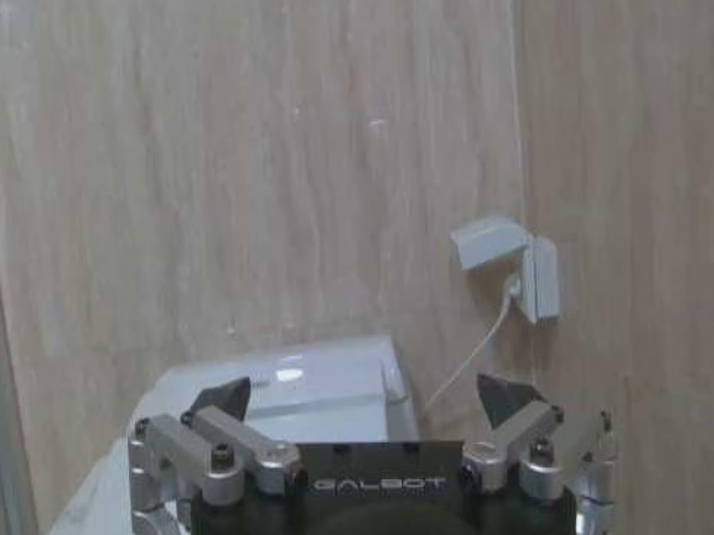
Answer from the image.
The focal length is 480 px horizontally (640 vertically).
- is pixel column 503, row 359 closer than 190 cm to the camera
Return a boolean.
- True
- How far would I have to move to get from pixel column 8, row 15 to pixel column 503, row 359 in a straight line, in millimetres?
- My estimate is 1064 mm.
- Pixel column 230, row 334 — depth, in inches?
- That's 36.6 in.
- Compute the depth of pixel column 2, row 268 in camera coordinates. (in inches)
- Its depth is about 36.3 in.
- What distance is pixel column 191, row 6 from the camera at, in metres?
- It's 0.862 m away.
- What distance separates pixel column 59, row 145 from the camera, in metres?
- About 0.893 m.
